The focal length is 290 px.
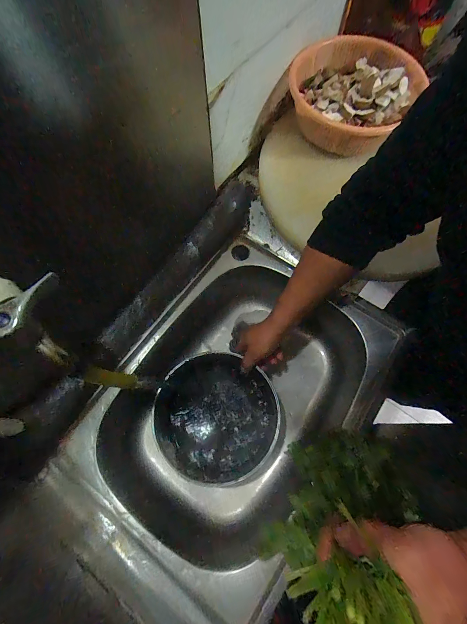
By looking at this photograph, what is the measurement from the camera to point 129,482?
640 mm

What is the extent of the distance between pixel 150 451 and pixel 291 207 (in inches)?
24.31

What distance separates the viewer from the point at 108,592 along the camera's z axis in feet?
1.302

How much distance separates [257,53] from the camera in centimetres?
44.8

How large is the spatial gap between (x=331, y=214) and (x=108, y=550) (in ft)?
1.950

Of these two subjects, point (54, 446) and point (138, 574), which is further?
point (54, 446)

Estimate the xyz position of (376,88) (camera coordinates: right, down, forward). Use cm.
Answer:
(23.9, -37.3, 48.0)

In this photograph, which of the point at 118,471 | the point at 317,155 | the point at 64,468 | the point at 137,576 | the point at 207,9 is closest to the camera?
the point at 207,9

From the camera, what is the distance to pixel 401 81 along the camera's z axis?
0.479 metres

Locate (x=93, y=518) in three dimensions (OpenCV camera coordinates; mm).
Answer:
(-221, 325, 454)

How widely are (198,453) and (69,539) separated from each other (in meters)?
0.253

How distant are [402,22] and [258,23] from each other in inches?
15.05

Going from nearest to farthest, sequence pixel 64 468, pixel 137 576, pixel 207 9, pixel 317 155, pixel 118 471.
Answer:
pixel 207 9, pixel 137 576, pixel 64 468, pixel 317 155, pixel 118 471

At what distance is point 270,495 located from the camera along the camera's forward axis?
0.606m

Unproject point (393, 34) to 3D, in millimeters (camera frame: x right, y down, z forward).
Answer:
(327, -565, 587)

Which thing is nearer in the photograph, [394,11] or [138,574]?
[138,574]

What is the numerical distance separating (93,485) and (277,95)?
0.780m

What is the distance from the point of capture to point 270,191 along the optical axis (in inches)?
23.63

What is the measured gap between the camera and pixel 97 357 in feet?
1.725

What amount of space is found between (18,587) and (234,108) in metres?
0.762

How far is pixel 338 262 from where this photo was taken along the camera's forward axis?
425mm

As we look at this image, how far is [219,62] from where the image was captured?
398 millimetres
